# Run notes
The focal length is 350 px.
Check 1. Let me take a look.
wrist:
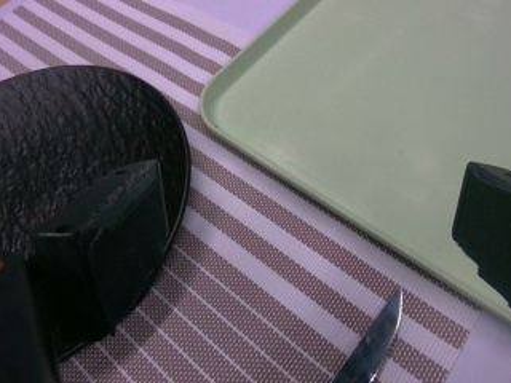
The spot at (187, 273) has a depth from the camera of 8in.
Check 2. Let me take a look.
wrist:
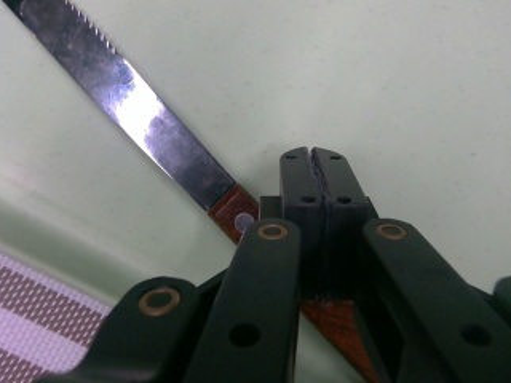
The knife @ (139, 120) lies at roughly 4in from the camera.
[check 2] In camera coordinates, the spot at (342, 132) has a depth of 4in.
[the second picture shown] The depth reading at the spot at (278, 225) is 3in.
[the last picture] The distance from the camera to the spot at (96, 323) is 4in.
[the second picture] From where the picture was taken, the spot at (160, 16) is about 4in away.
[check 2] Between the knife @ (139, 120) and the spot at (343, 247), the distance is 3in.
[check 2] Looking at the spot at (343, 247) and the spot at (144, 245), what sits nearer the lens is the spot at (343, 247).
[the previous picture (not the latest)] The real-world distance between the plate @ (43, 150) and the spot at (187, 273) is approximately 5in.
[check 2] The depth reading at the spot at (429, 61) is 4in.
